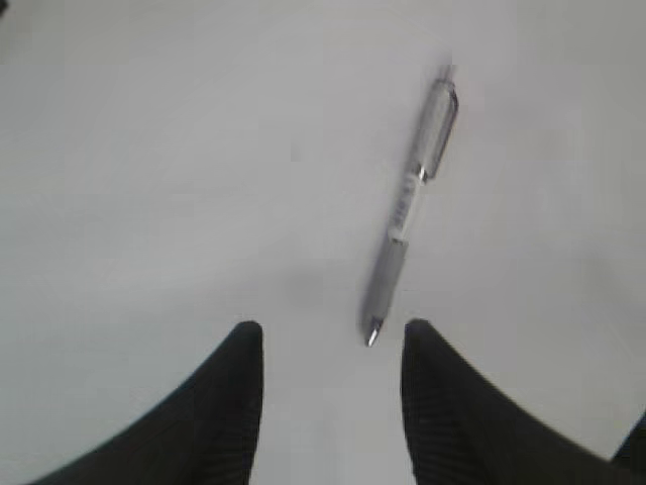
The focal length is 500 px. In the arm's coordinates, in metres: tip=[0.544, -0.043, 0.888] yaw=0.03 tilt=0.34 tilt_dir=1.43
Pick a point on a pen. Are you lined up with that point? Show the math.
Pen: pixel (409, 202)
Where the gripper would land: (313, 283)
Offset right in the image ~ 0.046 m
Offset up in the image ~ 0.040 m
Image right, in the arm's axes = (cos(yaw), sin(yaw)) = (cos(0.03), sin(0.03)) = (1.000, 0.030)
Image up, in the arm's axes = (-sin(yaw), cos(yaw)) = (-0.030, 1.000)
Move = offset right * image right + offset up * image up = 0.046 * (1.000, 0.030) + 0.040 * (-0.030, 1.000) = (0.045, 0.041) m
Goal = tip + move = (0.544, -0.043) + (0.045, 0.041) = (0.589, -0.002) m
Length of the move = sqrt(0.045**2 + 0.041**2) = 0.061 m
Lined up (within 0.02 m)? 0.061 >= 0.02, so no
